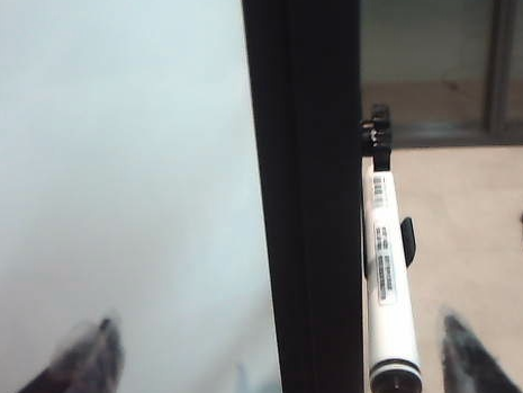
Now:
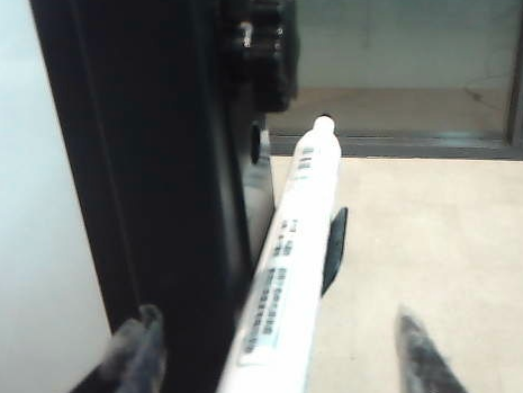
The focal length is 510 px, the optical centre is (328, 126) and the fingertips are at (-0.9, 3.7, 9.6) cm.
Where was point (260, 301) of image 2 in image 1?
[380, 273]
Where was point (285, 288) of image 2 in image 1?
[391, 266]
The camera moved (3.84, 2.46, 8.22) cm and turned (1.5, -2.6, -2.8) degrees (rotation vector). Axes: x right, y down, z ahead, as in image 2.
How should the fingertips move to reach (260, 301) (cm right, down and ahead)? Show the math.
In image 1: (380, 273)
Lens distortion: small
Corrected for the turn = (380, 273) rotated by (-1.5, 2.6, 2.8) degrees = (396, 291)
Disparity in x = 396 - 260 = 136 px
Pixels from centre = 396 - 328 = 68 px
Depth = (focal length · move right - pixels from centre · move ahead) / disparity = (510 · 3.84 - 68 · 8.22) / 136 = (1958.4 - 558.96) / 136 = 1399.44 / 136 = 10.3 cm
Right of the camera = (x - centre x) · depth / focal length = (260 - 328) · 10.3 / 510 = -1.4 cm
Down from the camera = (y - centre y) · depth / focal length = (301 - 126) · 10.3 / 510 = 3.5 cm
From the fingertips = (right, down, depth) - fingertips = (-1.4, 3.5, 10.3) - (-0.9, 3.7, 9.6) = (-0.5, -0.2, 0.7) cm
If I closed now, would that point be between the fingertips? maybe
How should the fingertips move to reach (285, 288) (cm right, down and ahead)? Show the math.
In image 1: (391, 266)
Lens distortion: small
Corrected for the turn = (391, 266) rotated by (-1.5, 2.6, 2.8) degrees = (408, 285)
Disparity in x = 408 - 285 = 123 px
Pixels from centre = 408 - 328 = 80 px
Depth = (focal length · move right - pixels from centre · move ahead) / disparity = (510 · 3.84 - 80 · 8.22) / 123 = (1958.4 - 657.6) / 123 = 1300.8 / 123 = 10.6 cm
Right of the camera = (x - centre x) · depth / focal length = (285 - 328) · 10.6 / 510 = -0.9 cm
Down from the camera = (y - centre y) · depth / focal length = (288 - 126) · 10.6 / 510 = 3.4 cm
From the fingertips = (right, down, depth) - fingertips = (-0.9, 3.4, 10.6) - (-0.9, 3.7, 9.6) = (0.0, -0.3, 1.0) cm
If I closed now, would that point be between the fingertips? maybe
